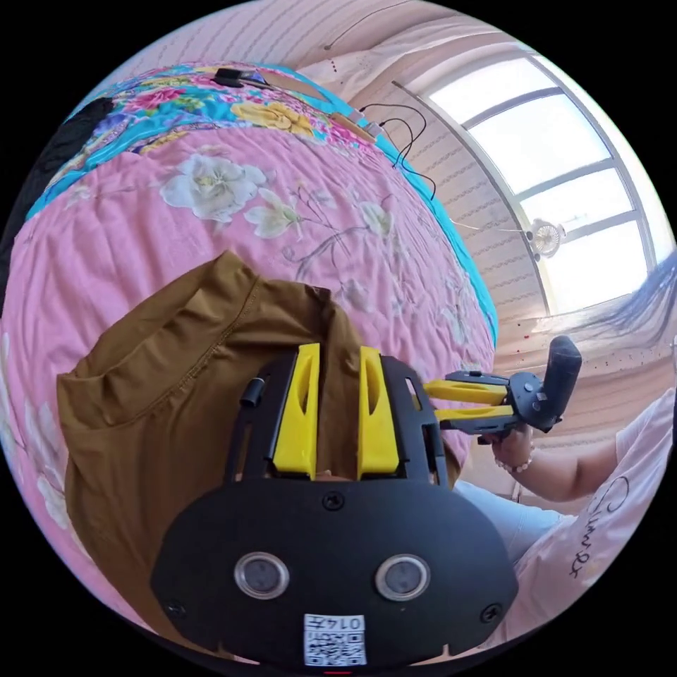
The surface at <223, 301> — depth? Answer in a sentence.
I'd estimate 14.6 centimetres.
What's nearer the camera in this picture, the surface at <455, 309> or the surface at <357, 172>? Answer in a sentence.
The closer one is the surface at <357, 172>.
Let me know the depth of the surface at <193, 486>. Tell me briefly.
Somewhere near 10.7 centimetres.
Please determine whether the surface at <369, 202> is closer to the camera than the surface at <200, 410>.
no
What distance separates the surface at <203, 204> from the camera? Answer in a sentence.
I'd say 14.1 centimetres.
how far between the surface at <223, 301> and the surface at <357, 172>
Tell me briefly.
Straight line: 41.7 centimetres.
